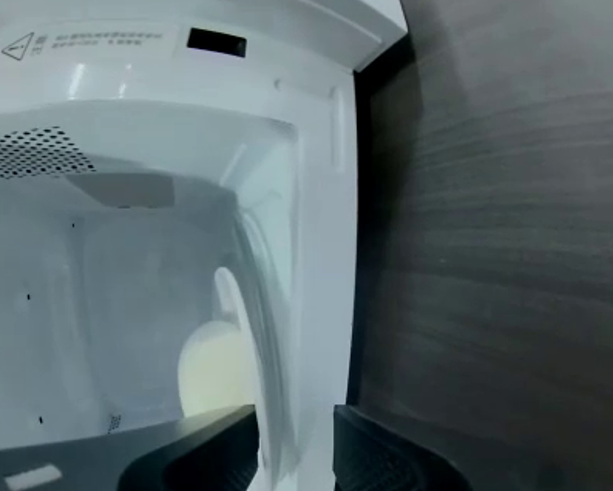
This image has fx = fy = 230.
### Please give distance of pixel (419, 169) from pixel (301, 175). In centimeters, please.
That's roughly 5.1 cm.

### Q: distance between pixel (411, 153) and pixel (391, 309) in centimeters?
7.2 cm

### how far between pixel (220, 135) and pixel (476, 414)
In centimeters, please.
My estimate is 16.0 cm.

